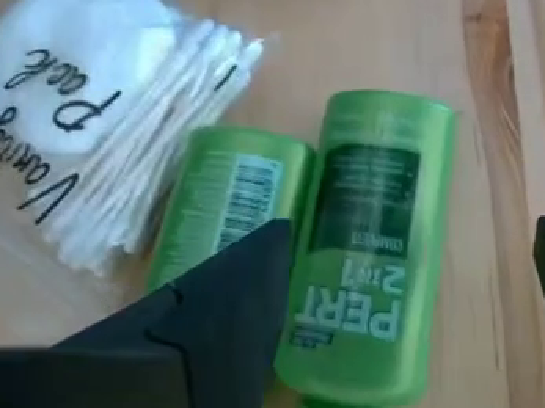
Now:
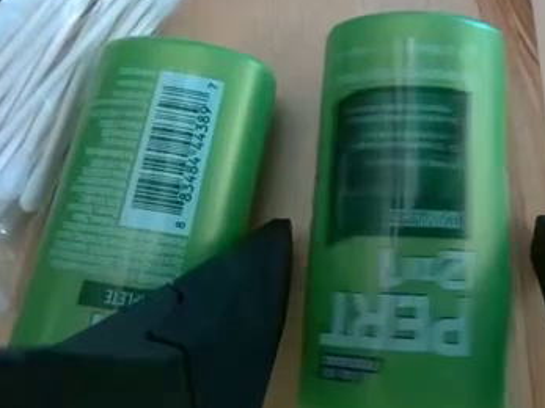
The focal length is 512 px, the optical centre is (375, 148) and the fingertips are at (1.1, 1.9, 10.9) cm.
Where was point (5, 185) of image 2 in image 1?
[114, 233]
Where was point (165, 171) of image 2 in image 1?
[240, 229]
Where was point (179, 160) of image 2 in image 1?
[251, 221]
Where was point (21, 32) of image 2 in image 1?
[128, 117]
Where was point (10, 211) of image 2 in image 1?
[116, 252]
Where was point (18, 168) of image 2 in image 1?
[124, 220]
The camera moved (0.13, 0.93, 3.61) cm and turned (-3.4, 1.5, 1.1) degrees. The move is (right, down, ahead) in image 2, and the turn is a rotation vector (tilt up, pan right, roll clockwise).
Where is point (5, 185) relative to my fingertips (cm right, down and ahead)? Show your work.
In image 1: (114, 233)
Lens distortion: small
Corrected for the turn = (114, 233) rotated by (3.4, -1.5, -1.1) degrees = (101, 208)
Shift in x = 101 - 5 = 96 px
Pixels from centre = 101 - 375 = -274 px
Depth = (focal length * move right - pixels from centre * move ahead) / shift = (512 * 0.13 - (-274) * 3.61) / 96 = (66.56 - (-989.14)) / 96 = 1055.7 / 96 = 11.0 cm
Right of the camera: about -8.1 cm
Down from the camera: about 0.8 cm
From the fingertips = (right, down, depth) - fingertips = (-8.1, 0.8, 11.0) - (1.1, 1.9, 10.9) = (-9.2, -1.1, 0.1) cm
Between the fingers? no
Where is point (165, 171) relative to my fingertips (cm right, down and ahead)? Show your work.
In image 1: (240, 229)
Lens distortion: small
Corrected for the turn = (240, 229) rotated by (3.4, -1.5, -1.1) degrees = (228, 201)
Shift in x = 228 - 165 = 63 px
Pixels from centre = 228 - 375 = -147 px
Depth = (focal length * move right - pixels from centre * move ahead) / shift = (512 * 0.13 - (-147) * 3.61) / 63 = (66.56 - (-530.67)) / 63 = 597.23 / 63 = 9.5 cm
Right of the camera = (x - centre x) * depth / focal length = (165 - 375) * 9.5 / 512 = -3.9 cm
Down from the camera = (y - centre y) * depth / focal length = (171 - 148) * 9.5 / 512 = 0.4 cm
From the fingertips = (right, down, depth) - fingertips = (-3.9, 0.4, 9.5) - (1.1, 1.9, 10.9) = (-5.0, -1.5, -1.4) cm
Between the fingers? no
